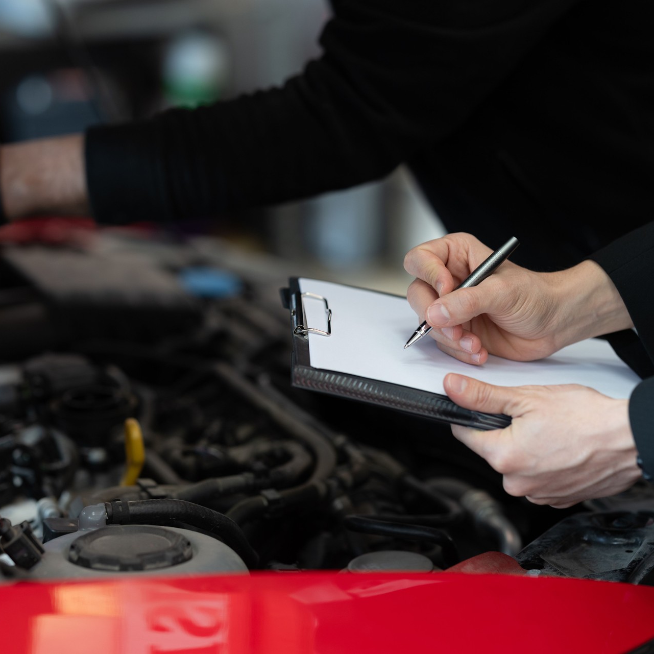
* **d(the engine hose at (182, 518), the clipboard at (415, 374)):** 0.21 metres
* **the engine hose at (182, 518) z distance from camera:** 0.92 metres
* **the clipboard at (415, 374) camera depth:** 0.91 metres
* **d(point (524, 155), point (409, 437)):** 0.33 metres
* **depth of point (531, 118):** 1.26 metres
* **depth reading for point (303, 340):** 0.91 metres
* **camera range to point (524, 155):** 1.28 metres
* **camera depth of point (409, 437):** 1.33 metres
